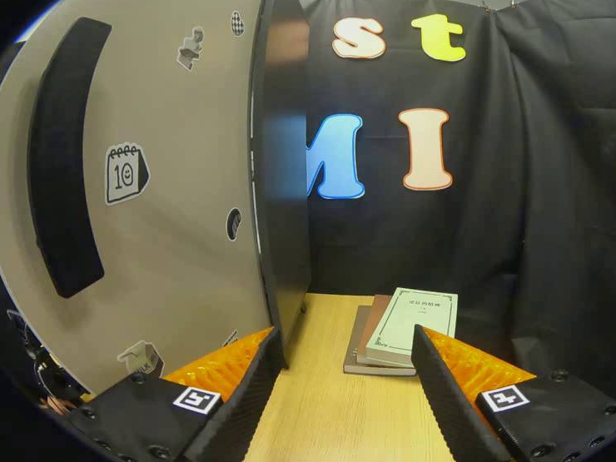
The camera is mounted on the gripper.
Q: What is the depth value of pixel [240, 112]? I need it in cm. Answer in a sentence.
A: In this image, the depth of pixel [240, 112] is roughly 32 cm.
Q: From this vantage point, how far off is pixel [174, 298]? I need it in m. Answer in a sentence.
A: Pixel [174, 298] appears at a camera distance of 0.22 m.
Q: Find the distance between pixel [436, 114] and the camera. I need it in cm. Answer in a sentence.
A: Measured from the camera, pixel [436, 114] is 66 cm away.
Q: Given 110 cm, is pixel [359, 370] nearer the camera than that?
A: yes
